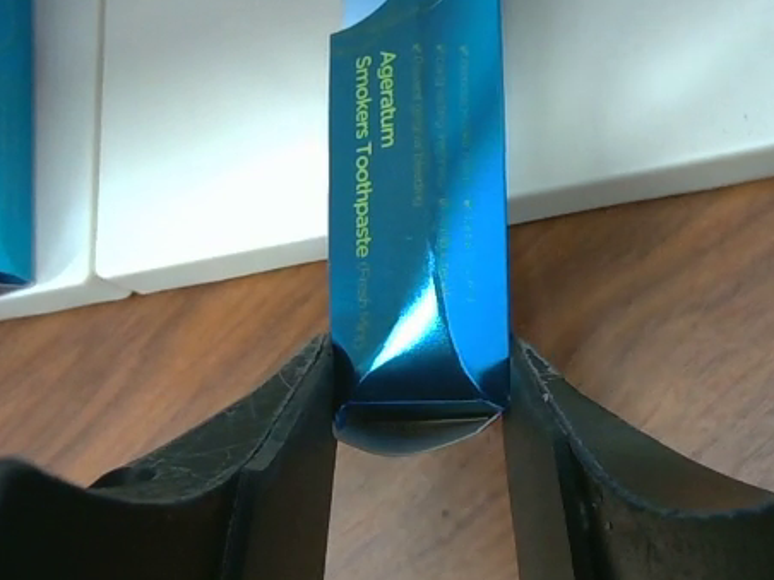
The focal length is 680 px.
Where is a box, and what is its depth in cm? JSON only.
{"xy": [420, 288], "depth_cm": 13.4}
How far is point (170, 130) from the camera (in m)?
0.222
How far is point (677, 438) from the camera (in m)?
0.185
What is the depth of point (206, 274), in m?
0.224
